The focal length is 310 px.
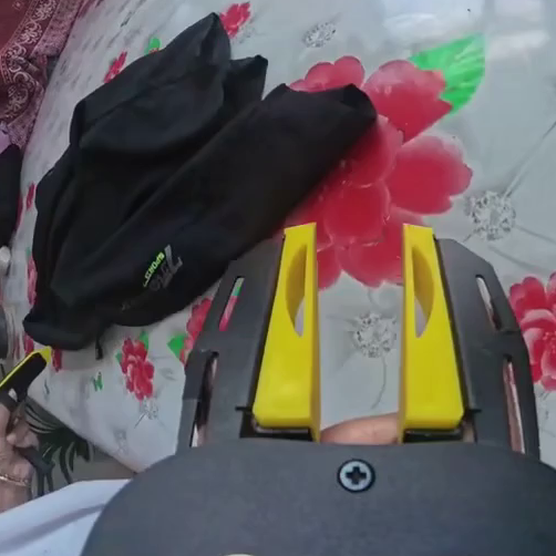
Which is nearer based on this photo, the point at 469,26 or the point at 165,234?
the point at 469,26

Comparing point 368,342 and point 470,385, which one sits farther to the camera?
point 368,342

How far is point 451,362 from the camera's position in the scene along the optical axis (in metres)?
0.07

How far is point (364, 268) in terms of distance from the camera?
0.676 ft

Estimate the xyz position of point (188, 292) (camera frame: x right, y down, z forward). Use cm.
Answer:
(-8.5, 1.5, 29.3)

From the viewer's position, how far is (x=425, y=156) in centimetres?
18.0

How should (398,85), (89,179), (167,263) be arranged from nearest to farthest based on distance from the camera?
(398,85), (167,263), (89,179)

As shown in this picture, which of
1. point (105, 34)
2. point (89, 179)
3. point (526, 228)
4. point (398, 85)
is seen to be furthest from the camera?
point (105, 34)

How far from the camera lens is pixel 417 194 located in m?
0.18

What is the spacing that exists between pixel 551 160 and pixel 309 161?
6.64 inches

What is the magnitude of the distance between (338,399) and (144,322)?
231 mm

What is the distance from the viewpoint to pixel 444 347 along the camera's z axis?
0.224 ft

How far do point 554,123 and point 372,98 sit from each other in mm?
135

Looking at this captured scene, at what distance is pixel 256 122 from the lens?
22.8 centimetres

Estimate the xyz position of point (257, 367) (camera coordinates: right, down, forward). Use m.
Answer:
(-0.006, 0.022, 0.076)

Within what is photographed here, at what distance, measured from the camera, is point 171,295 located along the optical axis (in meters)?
0.30

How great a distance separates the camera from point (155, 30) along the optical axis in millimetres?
404

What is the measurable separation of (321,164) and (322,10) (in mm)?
174

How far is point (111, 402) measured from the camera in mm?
405

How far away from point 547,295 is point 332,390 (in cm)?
16.0

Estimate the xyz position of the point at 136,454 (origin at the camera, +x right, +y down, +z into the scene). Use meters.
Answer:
(-0.199, 0.237, 0.373)

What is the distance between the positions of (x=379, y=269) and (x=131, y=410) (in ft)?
1.18

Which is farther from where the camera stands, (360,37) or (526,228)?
(360,37)
